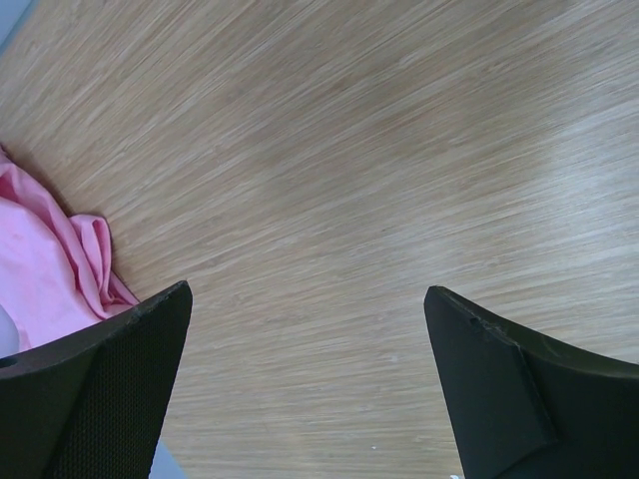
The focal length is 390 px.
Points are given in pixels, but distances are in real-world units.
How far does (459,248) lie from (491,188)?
38 millimetres

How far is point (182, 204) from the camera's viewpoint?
0.285 m

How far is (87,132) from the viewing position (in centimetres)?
29.5

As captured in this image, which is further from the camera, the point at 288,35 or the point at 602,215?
the point at 288,35

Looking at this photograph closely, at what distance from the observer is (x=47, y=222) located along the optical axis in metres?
0.327

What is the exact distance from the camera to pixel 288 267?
0.884ft

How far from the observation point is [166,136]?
10.43 inches

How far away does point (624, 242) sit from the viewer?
18.0 centimetres

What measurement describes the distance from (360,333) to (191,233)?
145 mm

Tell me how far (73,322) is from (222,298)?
14.0 cm

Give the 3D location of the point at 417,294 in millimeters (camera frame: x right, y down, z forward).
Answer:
(59, 32, 237)

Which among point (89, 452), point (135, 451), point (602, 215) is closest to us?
point (89, 452)

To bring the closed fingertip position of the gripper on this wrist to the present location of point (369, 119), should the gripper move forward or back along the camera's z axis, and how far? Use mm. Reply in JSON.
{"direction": "forward", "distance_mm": 56}

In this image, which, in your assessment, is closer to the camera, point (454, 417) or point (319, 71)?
point (454, 417)

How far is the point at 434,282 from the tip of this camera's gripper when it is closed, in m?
0.106

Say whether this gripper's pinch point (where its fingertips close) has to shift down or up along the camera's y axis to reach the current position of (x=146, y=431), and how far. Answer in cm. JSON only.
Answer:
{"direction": "down", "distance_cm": 3.3}

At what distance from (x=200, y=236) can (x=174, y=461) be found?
1.095 feet

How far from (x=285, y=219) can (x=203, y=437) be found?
295 millimetres

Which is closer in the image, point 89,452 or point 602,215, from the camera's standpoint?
point 89,452

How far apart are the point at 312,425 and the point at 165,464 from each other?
0.267 m

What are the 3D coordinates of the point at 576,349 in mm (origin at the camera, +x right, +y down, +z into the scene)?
(56, 24, 85)

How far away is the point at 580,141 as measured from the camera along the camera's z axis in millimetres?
171

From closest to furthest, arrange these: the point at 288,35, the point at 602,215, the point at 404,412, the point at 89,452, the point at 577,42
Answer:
the point at 89,452, the point at 577,42, the point at 602,215, the point at 288,35, the point at 404,412

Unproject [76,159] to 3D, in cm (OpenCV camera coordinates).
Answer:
(-19.6, -6.6, 31.2)

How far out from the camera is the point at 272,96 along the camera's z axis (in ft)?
0.727

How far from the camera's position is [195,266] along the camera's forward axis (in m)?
0.308

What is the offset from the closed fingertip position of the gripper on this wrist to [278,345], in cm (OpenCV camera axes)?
(-3.0, 6.3, 15.8)
